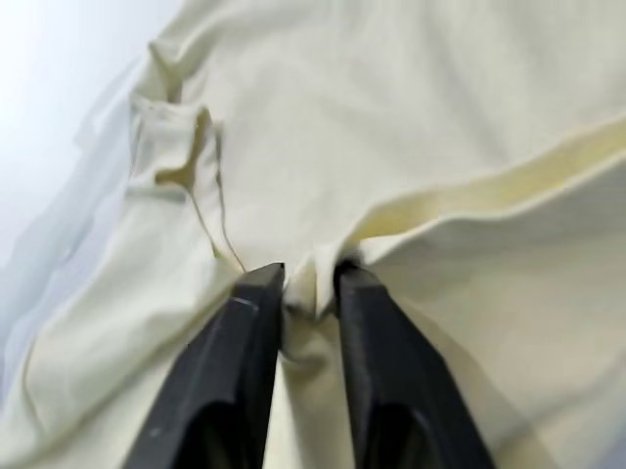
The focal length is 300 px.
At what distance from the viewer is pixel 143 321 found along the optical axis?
150 millimetres

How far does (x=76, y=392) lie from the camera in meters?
0.153

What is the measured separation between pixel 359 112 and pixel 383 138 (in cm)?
2.3

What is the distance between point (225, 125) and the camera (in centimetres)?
19.0

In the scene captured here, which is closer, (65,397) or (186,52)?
(65,397)

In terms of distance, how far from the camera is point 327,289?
0.084m

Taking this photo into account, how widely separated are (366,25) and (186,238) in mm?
153

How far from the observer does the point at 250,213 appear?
0.159m

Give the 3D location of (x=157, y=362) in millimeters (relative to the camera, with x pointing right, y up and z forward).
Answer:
(-77, -57, 149)

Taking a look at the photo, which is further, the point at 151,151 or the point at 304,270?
the point at 151,151

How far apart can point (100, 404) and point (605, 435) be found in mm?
209

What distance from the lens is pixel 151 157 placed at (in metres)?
0.193

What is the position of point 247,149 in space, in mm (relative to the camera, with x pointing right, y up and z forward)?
(-38, 59, 176)

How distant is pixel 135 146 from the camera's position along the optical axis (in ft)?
0.656

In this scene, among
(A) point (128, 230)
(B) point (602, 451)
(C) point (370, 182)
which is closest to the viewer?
(B) point (602, 451)

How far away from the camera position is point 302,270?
91 millimetres

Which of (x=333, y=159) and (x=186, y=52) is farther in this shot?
(x=186, y=52)

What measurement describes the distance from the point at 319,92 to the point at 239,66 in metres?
0.072

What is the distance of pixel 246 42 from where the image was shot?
200 mm

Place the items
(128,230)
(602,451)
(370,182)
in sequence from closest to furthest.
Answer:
1. (602,451)
2. (370,182)
3. (128,230)

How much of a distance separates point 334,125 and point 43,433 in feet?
0.739

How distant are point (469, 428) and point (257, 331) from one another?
44mm

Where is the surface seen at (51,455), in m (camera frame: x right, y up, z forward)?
(-0.141, -0.112, 0.157)
